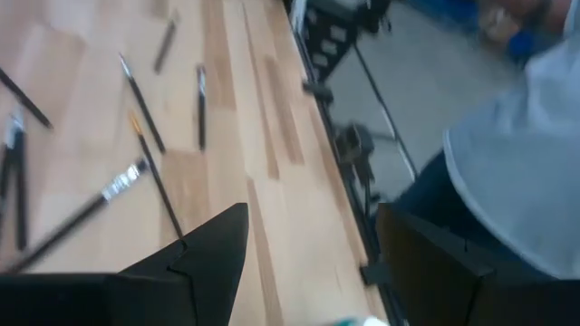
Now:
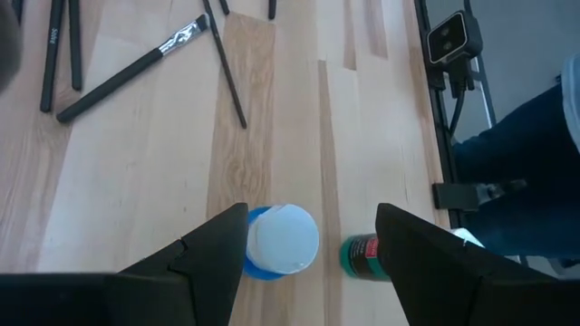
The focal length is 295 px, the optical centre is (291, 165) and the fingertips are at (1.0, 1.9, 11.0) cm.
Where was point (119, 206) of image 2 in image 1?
out of view
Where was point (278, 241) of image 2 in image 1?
out of view
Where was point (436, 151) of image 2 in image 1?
[357, 235]
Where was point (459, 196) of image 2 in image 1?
[384, 271]
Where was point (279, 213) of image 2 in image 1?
out of view
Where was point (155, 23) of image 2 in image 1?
[99, 172]
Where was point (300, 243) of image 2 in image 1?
out of view
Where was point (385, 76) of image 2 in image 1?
[305, 178]
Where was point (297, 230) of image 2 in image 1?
out of view
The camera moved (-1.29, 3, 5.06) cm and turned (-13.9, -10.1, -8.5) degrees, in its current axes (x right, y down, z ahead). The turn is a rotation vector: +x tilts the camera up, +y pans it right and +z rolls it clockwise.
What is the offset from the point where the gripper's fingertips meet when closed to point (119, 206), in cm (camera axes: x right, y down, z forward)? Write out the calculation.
Match in image 1: out of view, so can't triangulate
Depth by eye ≈ 18.3 cm
Right of the camera = (x − centre x) × depth ÷ focal length = (119 − 291) × 18.3 ÷ 295 = -10.7 cm
Down from the camera = (y − centre y) × depth ÷ focal length = (206 − 165) × 18.3 ÷ 295 = 2.5 cm
Offset = (right, down, depth) − fingertips = (-10.7, 2.5, 18.3) − (1.0, 1.9, 11.0) = (-11.7, 0.6, 7.3) cm
Between the fingers? no
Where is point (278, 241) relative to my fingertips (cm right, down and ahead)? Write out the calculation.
Match in image 1: out of view, so can't triangulate
Depth by eye ≈ 11.9 cm
Right of the camera = (x − centre x) × depth ÷ focal length = (278 − 291) × 11.9 ÷ 295 = -0.5 cm
Down from the camera = (y − centre y) × depth ÷ focal length = (241 − 165) × 11.9 ÷ 295 = 3.1 cm
Offset = (right, down, depth) − fingertips = (-0.5, 3.1, 11.9) − (1.0, 1.9, 11.0) = (-1.5, 1.2, 0.9) cm
Between the fingers? maybe
